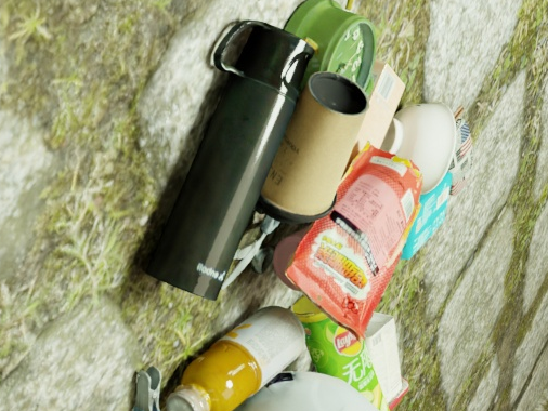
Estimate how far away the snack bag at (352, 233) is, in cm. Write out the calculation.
Edges: (417, 168), (312, 303)
Physical span across the view ≈ 18.6 cm
Span in pixels = √((417 − 312)² + (303 − 168)²) = 171 px
Focal length ≈ 990 px
Distance = focal length × physical span / span in pixels = 990 × 18.6 / 171 = 107.7 cm
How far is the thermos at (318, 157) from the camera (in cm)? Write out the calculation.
Edges: (344, 76), (287, 221)
Physical span across the view ≈ 14.8 cm
Span in pixels = √((344 − 287)² + (221 − 76)²) = 156 px
Distance = focal length × physical span / span in pixels = 990 × 14.8 / 156 = 93.9 cm
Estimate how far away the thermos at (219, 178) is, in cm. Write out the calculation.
Edges: (270, 24), (182, 289)
Physical span across the view ≈ 24.7 cm
Span in pixels = √((270 − 182)² + (289 − 24)²) = 279 px
Distance = focal length × physical span / span in pixels = 990 × 24.7 / 279 = 87.6 cm
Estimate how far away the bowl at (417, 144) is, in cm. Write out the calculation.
Edges: (421, 103), (421, 192)
Physical span across the view ≈ 11.0 cm
Span in pixels = 192 − 103 = 89 px
Distance = focal length × physical span / span in pixels = 990 × 11.0 / 89 = 122.4 cm
